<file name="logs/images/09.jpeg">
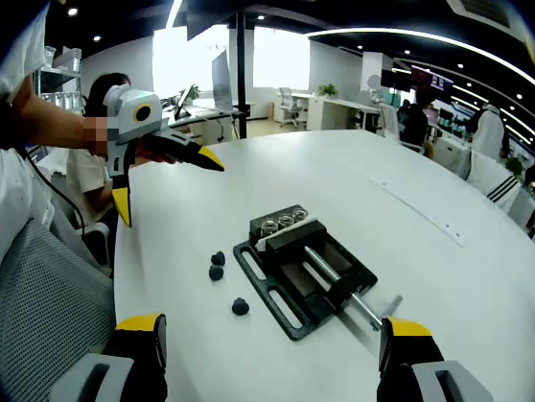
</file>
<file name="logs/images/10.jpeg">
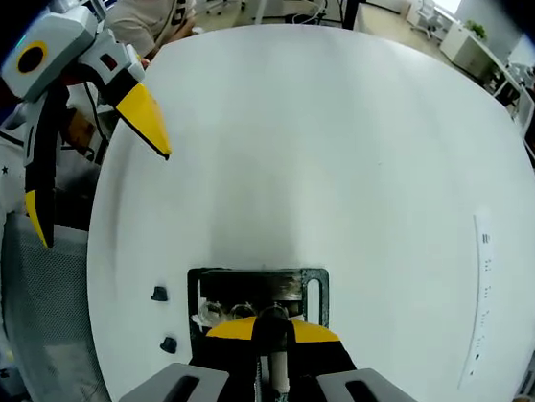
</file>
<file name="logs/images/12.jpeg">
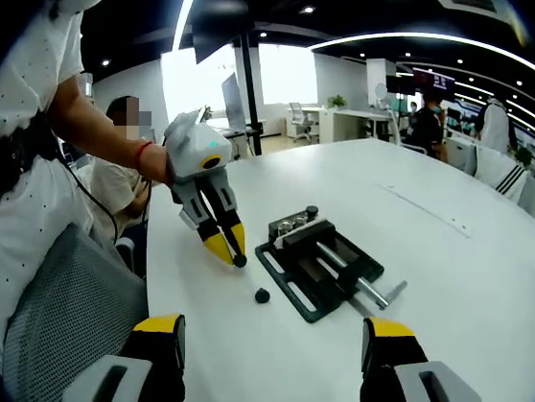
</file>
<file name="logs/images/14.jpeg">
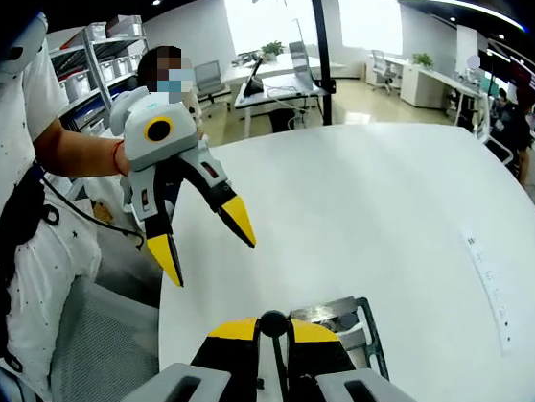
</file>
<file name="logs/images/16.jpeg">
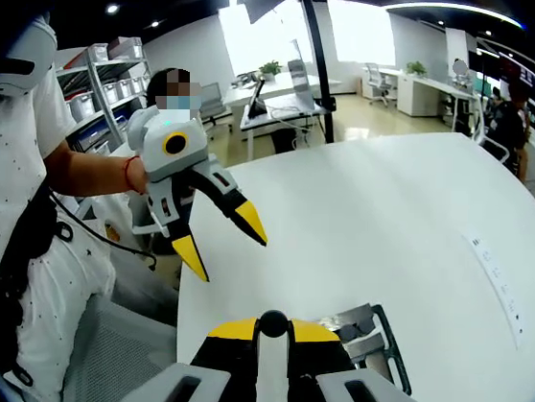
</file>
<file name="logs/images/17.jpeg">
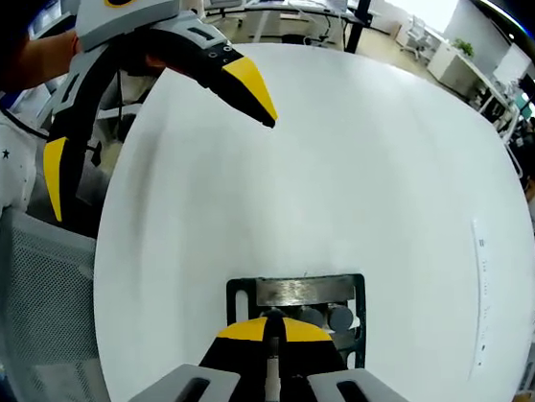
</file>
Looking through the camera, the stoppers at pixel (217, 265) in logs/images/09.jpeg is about 25.3 centimeters away.
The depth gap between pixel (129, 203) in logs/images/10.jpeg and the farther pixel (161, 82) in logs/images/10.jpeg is 7.1 centimeters.
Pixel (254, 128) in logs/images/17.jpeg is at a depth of 26.1 centimeters.
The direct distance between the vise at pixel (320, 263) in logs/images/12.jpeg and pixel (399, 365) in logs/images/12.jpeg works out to 18.7 centimeters.
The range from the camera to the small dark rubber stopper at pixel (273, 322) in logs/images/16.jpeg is 10.5 centimeters.
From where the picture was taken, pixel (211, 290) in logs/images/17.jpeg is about 18.1 centimeters away.
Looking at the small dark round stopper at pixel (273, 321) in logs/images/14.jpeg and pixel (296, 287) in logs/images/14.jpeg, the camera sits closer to the small dark round stopper at pixel (273, 321) in logs/images/14.jpeg.
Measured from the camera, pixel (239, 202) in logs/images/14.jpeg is 19.2 centimeters away.
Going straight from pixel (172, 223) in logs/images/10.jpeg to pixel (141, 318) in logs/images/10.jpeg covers 12.3 centimeters.
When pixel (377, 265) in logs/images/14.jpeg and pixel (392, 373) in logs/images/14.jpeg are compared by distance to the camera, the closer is pixel (392, 373) in logs/images/14.jpeg.
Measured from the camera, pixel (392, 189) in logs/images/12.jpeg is 47.9 centimeters away.
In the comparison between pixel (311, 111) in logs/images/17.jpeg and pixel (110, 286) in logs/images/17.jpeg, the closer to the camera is pixel (110, 286) in logs/images/17.jpeg.
